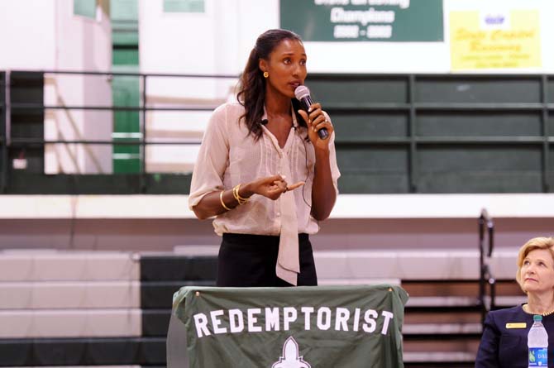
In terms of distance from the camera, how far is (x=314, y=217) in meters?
5.32

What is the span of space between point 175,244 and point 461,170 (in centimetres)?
272

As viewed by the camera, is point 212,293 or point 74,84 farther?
point 74,84

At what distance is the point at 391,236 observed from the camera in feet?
47.2

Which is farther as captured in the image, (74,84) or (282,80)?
(74,84)

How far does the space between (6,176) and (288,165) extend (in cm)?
869

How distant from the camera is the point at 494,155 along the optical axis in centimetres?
1463

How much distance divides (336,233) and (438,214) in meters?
0.94

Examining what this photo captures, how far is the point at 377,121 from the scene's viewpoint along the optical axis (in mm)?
14578

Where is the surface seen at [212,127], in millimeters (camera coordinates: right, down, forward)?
(-206, -181, 5145)

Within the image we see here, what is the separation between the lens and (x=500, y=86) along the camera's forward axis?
14.7m

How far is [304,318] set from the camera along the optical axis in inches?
182

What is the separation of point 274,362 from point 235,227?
1.97ft

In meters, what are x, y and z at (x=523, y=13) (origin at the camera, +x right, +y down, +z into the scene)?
(2.41, -1.66, 15.64)

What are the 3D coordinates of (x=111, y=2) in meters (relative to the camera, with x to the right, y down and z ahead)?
(-1.78, -1.94, 17.17)

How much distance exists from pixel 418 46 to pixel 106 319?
15.0 ft

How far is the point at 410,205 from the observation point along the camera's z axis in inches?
550

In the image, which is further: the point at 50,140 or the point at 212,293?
the point at 50,140

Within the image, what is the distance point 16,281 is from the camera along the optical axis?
12.9m

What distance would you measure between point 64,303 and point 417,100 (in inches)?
153

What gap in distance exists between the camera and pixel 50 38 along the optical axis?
14.5m
